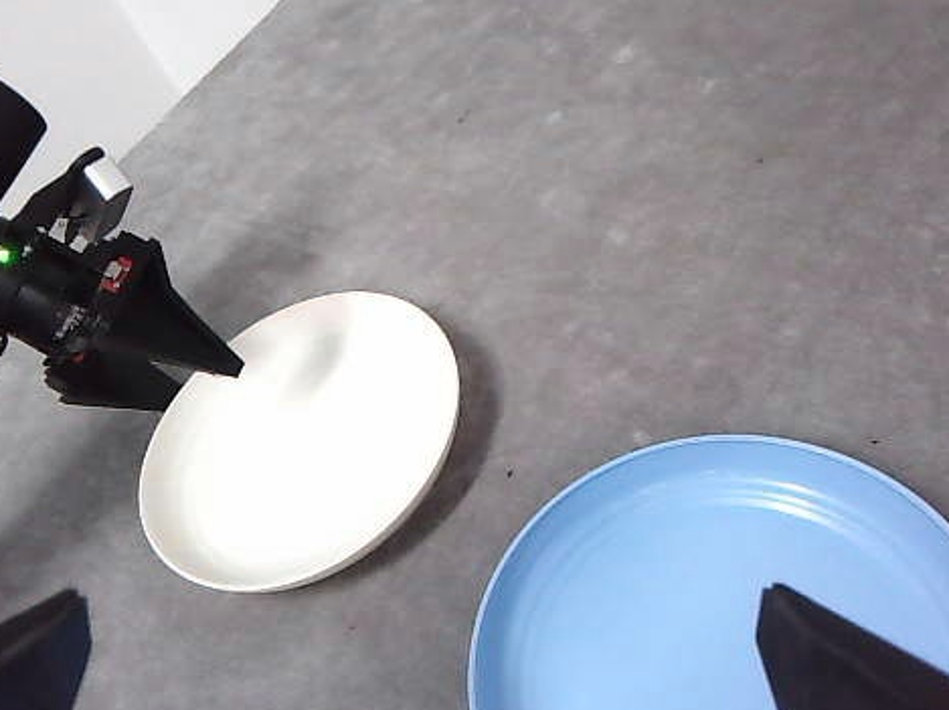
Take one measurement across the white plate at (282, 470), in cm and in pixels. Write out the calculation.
Physical size ≈ 19.2 cm
Edge pixels: (171, 565), (435, 324)
Apparent size = sqrt((435 - 171)^2 + (565 - 324)^2) = 357 px
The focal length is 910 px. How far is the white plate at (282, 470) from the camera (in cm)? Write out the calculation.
Depth = focal length * physical size / apparent size = 910 * 19.2 / 357 = 48.9 cm
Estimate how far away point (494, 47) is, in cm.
70.0
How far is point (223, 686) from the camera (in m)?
0.454
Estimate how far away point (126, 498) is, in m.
0.566
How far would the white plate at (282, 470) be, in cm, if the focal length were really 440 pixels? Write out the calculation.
Depth = focal length * physical size / apparent size = 440 * 19.2 / 357 = 23.7 cm
